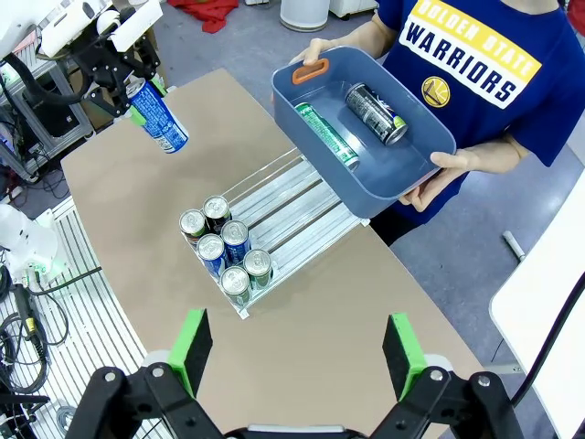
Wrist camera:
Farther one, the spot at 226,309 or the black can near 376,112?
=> The spot at 226,309.
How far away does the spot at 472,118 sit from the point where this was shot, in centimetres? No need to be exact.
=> About 52 cm.
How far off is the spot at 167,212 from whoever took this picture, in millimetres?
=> About 768 mm.
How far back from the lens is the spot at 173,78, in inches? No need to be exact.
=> About 81 in.
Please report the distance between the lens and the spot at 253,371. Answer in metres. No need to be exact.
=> About 0.65 m.
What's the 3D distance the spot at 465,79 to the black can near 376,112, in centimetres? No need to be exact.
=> About 18 cm.
